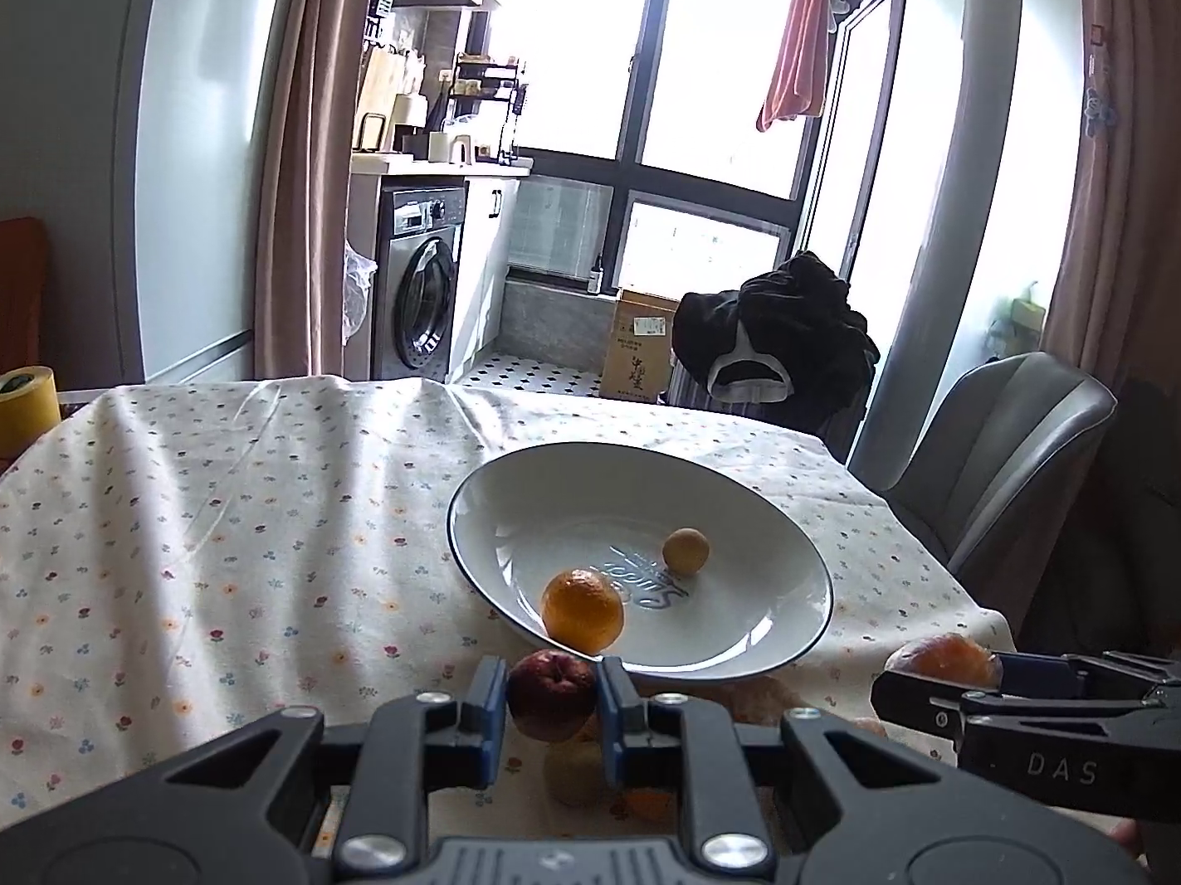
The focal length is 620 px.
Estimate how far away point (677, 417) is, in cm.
57.9
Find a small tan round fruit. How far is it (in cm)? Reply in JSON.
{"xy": [685, 549], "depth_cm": 34.7}
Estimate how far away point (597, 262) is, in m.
2.73
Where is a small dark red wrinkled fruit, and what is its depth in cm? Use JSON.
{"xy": [550, 688], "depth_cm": 13.1}
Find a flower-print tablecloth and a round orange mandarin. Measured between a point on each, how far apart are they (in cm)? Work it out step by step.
Flower-print tablecloth: at (188, 551), depth ≈ 30.2 cm
Round orange mandarin: at (582, 610), depth ≈ 27.0 cm
Gap across the image ≈ 21.7 cm
Depth gap = 30.2 - 27.0 = 3.2 cm
Total distance = sqrt(gap across the image^2 + depth gap^2) = sqrt(21.7^2 + 3.2^2) = 21.9 cm
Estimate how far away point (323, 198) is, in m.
1.09
